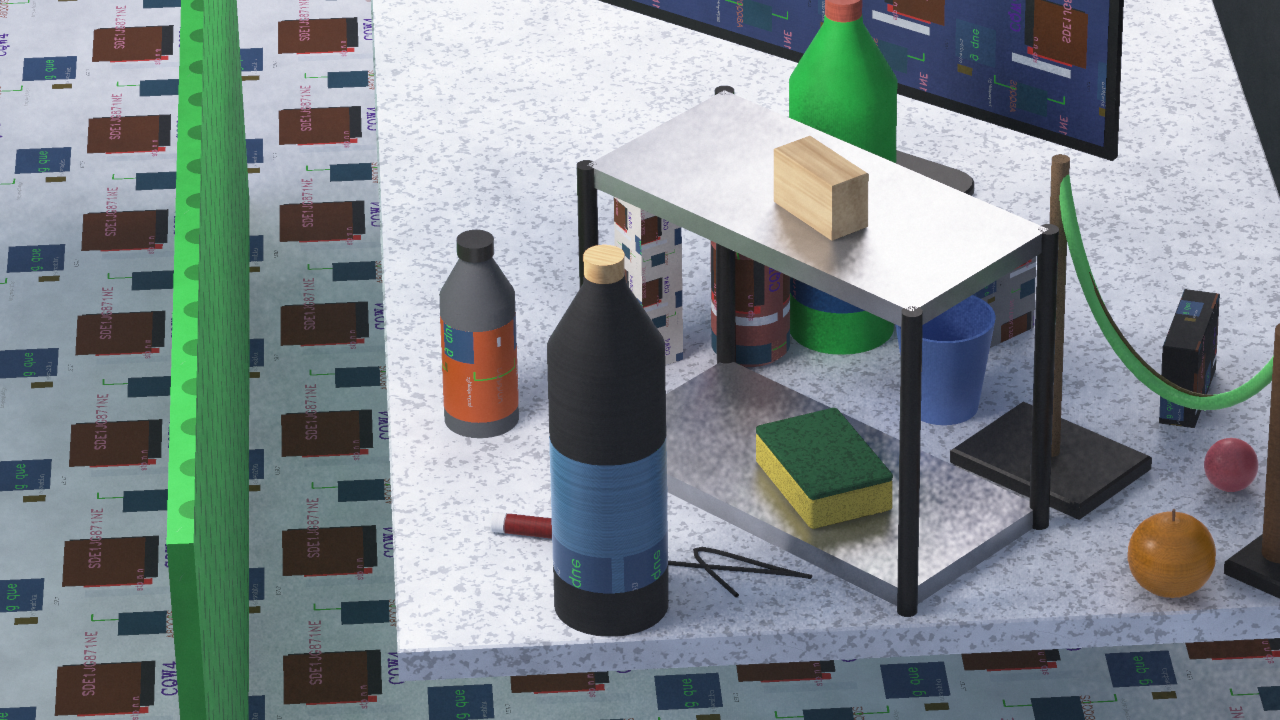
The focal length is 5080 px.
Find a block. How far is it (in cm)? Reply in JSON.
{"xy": [821, 187], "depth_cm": 381.0}
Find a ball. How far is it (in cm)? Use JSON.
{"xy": [1231, 464], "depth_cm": 398.3}
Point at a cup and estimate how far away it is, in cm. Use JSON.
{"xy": [954, 361], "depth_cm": 405.7}
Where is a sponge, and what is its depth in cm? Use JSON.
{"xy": [824, 468], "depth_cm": 395.5}
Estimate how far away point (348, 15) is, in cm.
600.9
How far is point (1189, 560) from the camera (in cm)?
385.0
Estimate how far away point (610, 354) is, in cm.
373.0
